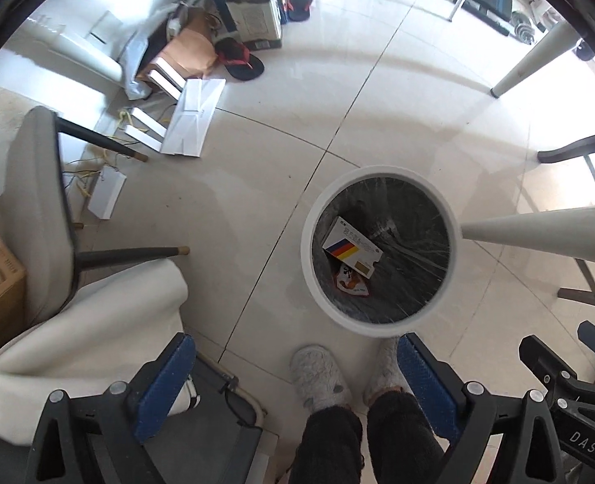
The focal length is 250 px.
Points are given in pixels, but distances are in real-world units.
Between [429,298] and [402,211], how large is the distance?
0.172 m

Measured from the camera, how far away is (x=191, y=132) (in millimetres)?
611

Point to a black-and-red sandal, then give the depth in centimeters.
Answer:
[239,63], 59.5 centimeters

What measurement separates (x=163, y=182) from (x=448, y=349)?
957 mm

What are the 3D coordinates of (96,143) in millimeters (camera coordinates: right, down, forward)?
(-486, -254, 435)

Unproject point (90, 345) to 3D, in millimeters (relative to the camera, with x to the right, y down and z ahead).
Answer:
(-348, 165, 289)

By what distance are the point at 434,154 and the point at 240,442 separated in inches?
34.92

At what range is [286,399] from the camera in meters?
0.618

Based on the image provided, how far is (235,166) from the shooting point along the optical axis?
2.073 ft

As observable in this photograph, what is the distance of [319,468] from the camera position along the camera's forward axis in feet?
1.002

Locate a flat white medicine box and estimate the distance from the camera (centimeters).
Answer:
(352, 247), 49.8 centimeters

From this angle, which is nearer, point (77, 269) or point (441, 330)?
point (77, 269)

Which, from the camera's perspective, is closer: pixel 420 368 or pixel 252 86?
pixel 420 368

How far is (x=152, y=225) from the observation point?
0.651 meters

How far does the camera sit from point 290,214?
620 mm

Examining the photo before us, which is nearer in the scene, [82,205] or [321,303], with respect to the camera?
[321,303]

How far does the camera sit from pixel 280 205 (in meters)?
0.622

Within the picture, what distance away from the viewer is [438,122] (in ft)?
1.929

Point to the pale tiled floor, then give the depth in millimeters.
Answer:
[251,180], 628 millimeters

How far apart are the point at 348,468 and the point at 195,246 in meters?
0.632

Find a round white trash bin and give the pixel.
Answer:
[378, 252]

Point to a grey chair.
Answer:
(42, 213)
